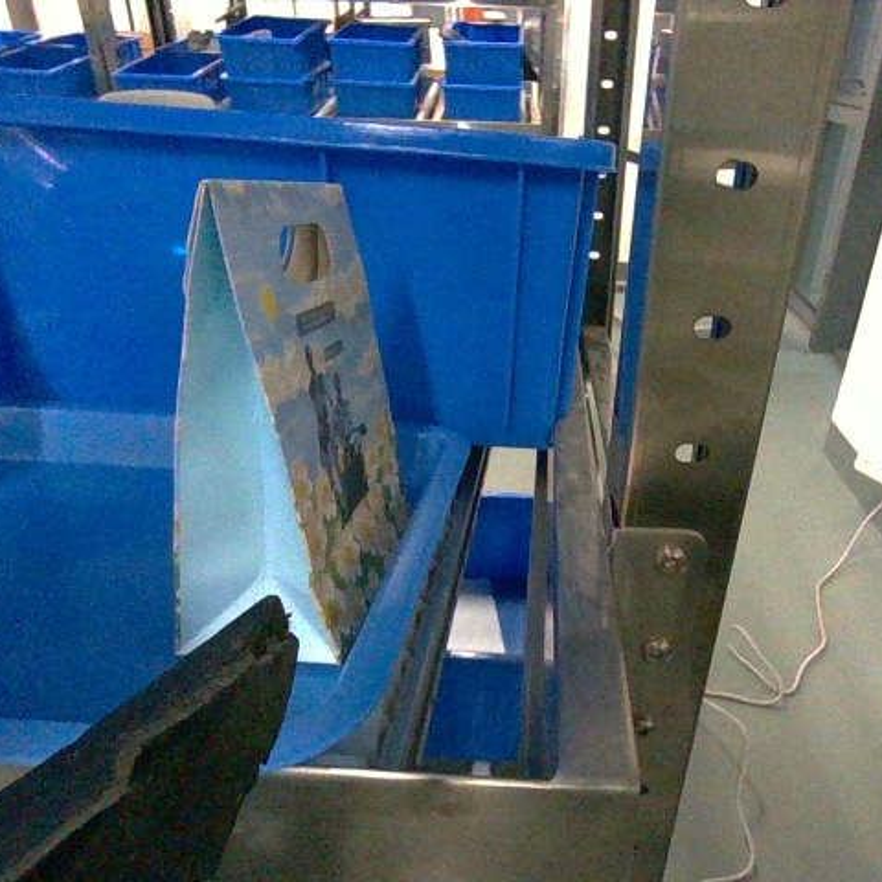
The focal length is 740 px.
What is the remaining forward travel for the fingers to reach the blue tray located at column 48, row 469?
Answer: Around 26.5 cm
Does the blue tray located at column 48, row 469 appear on the left or right relative to the tool tip?
Answer: Left
